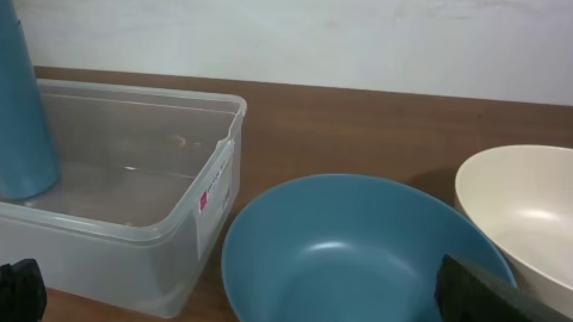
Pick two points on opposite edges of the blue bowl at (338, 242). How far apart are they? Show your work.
True span ~ 16.5 cm
Opposite edges: (222, 264), (506, 264)
Apparent span = 506 - 222 = 284 px
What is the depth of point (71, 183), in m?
0.42
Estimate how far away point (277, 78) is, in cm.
63.6
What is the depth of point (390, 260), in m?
0.30
